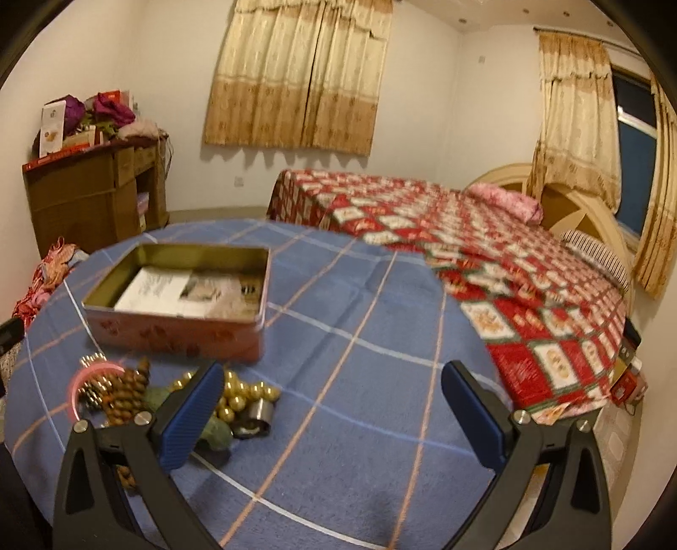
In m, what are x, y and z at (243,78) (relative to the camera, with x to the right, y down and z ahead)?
(-0.700, -1.687, 1.489)

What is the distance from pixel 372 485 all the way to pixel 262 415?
0.303ft

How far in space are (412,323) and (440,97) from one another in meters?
3.066

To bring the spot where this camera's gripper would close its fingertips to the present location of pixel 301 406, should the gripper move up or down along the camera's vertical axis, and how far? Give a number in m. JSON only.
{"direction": "down", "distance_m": 0.059}

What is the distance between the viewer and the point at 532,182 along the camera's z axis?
153.5 cm

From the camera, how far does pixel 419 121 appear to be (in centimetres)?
224.0

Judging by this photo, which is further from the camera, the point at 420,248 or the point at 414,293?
the point at 420,248

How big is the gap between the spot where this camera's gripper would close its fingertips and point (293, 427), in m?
0.088

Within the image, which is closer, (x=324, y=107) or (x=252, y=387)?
(x=252, y=387)

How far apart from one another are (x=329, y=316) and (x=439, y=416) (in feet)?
0.539

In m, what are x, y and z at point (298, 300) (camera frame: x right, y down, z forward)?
(-0.039, 0.014, 0.318)

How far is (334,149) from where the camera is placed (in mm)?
2197

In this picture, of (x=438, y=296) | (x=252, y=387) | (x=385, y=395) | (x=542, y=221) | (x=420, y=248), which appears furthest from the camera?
(x=542, y=221)

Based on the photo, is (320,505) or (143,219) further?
(143,219)

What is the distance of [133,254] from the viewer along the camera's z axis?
0.279 m

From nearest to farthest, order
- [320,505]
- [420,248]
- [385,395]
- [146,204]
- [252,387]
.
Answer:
[320,505] < [252,387] < [385,395] < [420,248] < [146,204]

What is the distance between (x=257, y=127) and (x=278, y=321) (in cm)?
210.0

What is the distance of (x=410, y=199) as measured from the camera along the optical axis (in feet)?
3.474

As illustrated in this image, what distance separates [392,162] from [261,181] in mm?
1362

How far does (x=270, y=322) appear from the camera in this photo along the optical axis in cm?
27.8

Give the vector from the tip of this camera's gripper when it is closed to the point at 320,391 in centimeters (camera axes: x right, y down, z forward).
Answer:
(-0.9, 5.1, 8.1)

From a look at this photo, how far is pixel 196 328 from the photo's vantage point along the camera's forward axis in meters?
0.198

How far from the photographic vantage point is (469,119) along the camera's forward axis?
2.049m

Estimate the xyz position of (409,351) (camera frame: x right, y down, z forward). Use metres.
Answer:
(0.084, 0.066, 0.261)

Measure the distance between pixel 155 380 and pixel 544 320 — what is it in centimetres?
55.9

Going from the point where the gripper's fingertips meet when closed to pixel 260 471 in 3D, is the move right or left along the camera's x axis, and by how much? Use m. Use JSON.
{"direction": "left", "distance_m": 0.049}

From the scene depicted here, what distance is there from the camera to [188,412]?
71 mm
